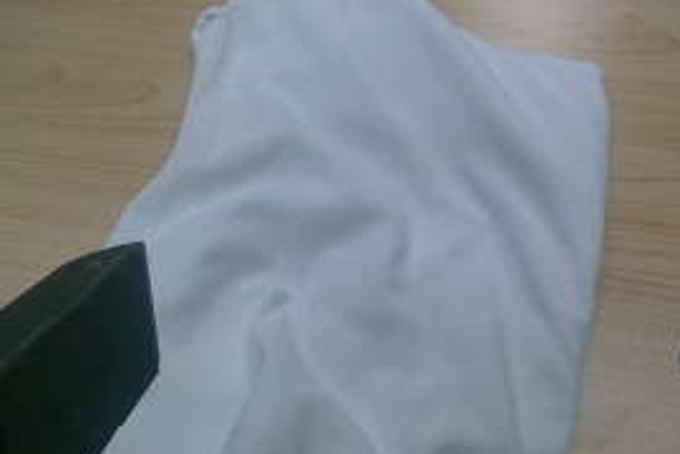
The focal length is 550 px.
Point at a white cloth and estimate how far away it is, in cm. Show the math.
Location: (381, 263)
Endpoints: (112, 237), (593, 307)
Size in pixels = sqrt((593 - 112)^2 + (307 - 237)^2) = 486 px
Actual size: about 15.0 cm
Depth = focal length * actual size / size in pixels = 550 * 15.0 / 486 = 17.0 cm
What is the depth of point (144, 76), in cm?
22.7
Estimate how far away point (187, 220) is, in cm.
16.9
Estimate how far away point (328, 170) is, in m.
0.179
